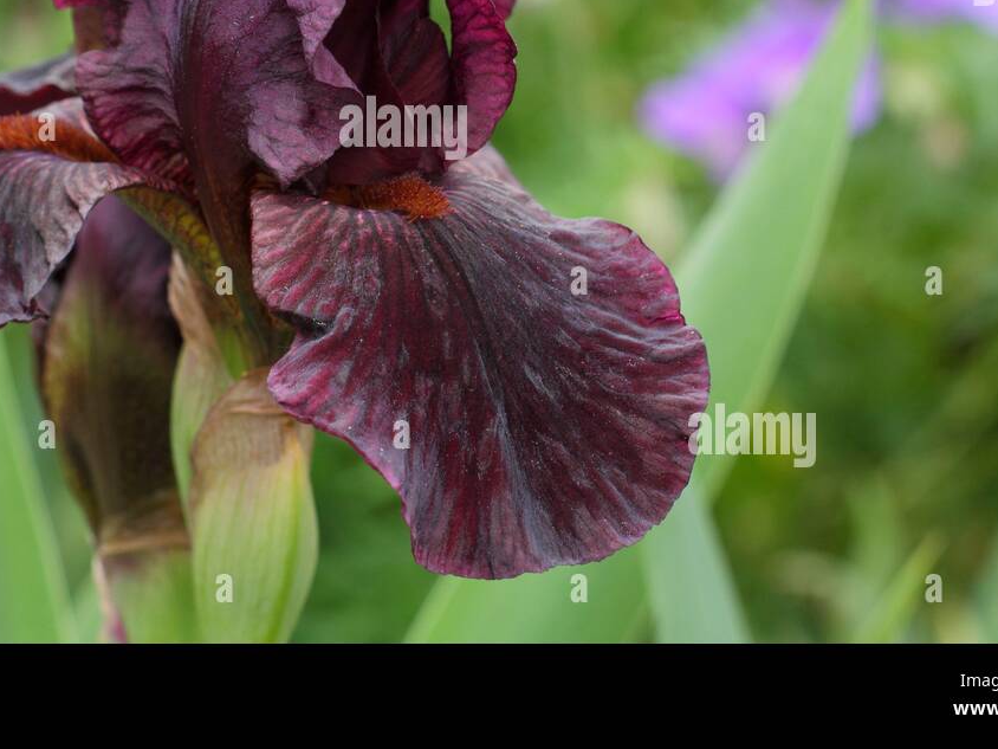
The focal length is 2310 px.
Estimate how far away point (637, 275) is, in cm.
29.5
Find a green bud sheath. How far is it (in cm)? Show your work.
Position in the image: (122, 421)
Endpoints: (101, 202), (143, 640)
Size in pixels = sqrt((143 - 101)**2 + (640 - 202)**2) = 440 px
Real size ~ 6.3 cm
Depth = focal length * real size / size in pixels = 2310 * 6.3 / 440 = 33.1 cm
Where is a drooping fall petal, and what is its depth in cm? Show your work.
Position in the image: (486, 366)
Endpoints: (253, 202), (674, 496)
Size in pixels = sqrt((674 - 253)**2 + (496 - 202)**2) = 513 px
Real size ~ 6.4 cm
Depth = focal length * real size / size in pixels = 2310 * 6.4 / 513 = 28.8 cm
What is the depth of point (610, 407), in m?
0.288
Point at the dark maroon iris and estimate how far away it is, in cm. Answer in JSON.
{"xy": [258, 165], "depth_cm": 29.8}
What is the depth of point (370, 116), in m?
0.303
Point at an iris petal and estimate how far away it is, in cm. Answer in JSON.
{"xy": [253, 0], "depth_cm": 29.5}
